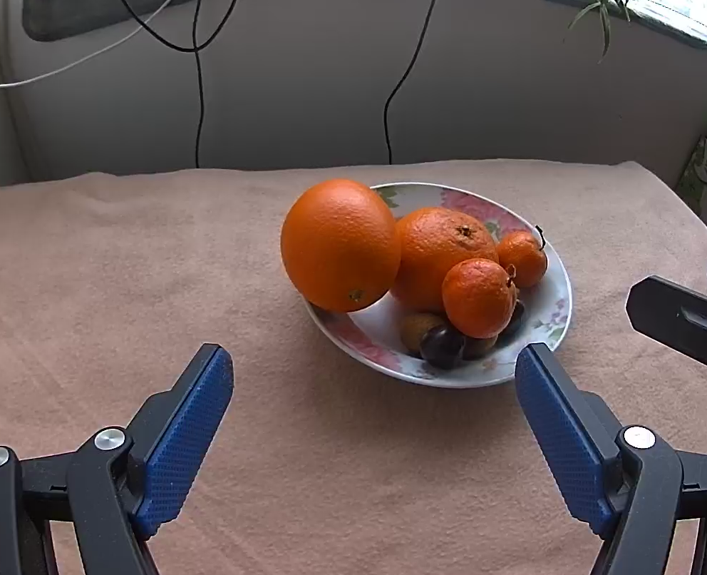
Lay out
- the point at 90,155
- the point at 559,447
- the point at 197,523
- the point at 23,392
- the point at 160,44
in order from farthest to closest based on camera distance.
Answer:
the point at 90,155
the point at 160,44
the point at 23,392
the point at 197,523
the point at 559,447

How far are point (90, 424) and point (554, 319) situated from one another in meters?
0.285

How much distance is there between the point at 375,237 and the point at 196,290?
0.454ft

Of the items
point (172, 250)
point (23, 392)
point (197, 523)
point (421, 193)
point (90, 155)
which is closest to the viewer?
point (197, 523)

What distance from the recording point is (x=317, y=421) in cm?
22.9

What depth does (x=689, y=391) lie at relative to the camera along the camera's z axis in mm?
243

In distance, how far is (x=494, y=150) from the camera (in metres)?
0.591

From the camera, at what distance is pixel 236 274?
11.72 inches

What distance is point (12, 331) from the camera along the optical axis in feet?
0.776

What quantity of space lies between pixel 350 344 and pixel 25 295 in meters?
0.243

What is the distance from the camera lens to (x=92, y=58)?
1.277 ft

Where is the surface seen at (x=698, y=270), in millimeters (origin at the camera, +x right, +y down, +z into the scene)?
(344, -5, 340)

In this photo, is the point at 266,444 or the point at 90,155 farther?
the point at 90,155

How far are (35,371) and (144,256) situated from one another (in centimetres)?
11.9

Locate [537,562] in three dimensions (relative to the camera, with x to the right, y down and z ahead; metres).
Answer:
(0.088, 0.141, 0.174)

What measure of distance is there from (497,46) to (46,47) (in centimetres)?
56.5

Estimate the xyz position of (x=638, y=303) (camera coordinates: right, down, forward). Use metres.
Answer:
(0.093, 0.008, 0.122)

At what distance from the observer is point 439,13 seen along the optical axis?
43.3 centimetres

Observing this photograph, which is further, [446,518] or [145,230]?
[145,230]

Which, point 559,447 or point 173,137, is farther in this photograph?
point 173,137

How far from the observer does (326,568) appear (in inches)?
6.80

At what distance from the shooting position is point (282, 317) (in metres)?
0.277

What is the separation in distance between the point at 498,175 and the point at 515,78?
0.677ft
